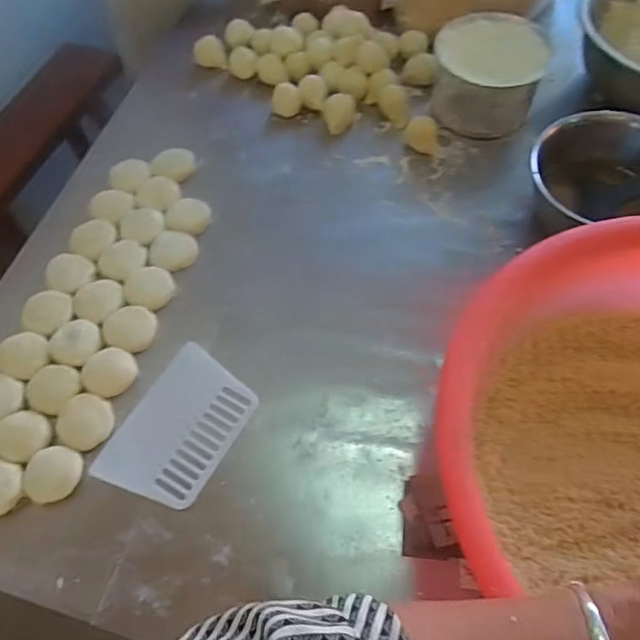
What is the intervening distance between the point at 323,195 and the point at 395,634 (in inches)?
22.24

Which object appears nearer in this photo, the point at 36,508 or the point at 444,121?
the point at 36,508

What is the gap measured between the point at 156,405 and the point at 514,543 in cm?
37.1

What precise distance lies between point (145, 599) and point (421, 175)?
59.1 centimetres

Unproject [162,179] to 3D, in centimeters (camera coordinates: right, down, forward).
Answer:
(-21.1, -18.8, 72.5)

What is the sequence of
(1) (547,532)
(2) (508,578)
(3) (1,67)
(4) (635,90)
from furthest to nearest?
(3) (1,67) > (4) (635,90) > (1) (547,532) > (2) (508,578)

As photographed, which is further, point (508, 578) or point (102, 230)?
point (102, 230)

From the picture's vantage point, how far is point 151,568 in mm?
500

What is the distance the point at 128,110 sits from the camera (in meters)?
0.818

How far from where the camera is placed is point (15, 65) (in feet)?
4.184

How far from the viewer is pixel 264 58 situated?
32.54 inches

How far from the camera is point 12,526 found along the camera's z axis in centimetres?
52.1

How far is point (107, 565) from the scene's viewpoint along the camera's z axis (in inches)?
19.83

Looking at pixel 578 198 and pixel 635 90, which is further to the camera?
pixel 635 90

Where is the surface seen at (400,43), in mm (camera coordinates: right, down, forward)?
(121, -416, 827)

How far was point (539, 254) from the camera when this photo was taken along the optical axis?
19.21 inches

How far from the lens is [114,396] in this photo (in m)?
0.578

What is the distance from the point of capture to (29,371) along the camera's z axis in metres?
0.589

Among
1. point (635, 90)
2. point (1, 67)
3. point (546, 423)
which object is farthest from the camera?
point (1, 67)

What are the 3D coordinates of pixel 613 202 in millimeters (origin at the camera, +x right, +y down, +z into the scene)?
(347, -139, 651)

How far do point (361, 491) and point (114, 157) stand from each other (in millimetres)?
566

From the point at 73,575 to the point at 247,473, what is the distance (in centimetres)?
18.5

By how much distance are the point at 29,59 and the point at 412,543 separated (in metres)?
1.389
